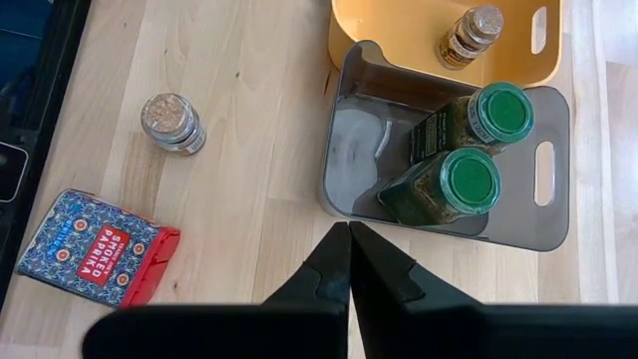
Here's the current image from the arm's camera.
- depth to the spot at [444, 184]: 211 mm
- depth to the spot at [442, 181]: 211 mm
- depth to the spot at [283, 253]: 297 mm
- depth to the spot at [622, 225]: 361 mm
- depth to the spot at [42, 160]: 276 mm
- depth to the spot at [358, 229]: 96 mm
